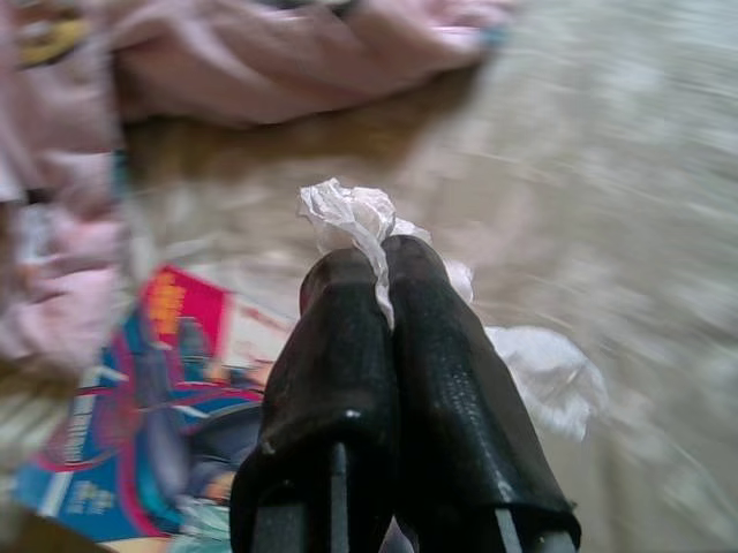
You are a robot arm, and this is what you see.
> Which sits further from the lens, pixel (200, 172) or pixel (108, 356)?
pixel (200, 172)
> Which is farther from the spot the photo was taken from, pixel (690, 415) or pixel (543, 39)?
pixel (543, 39)
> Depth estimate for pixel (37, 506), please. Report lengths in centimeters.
24.2
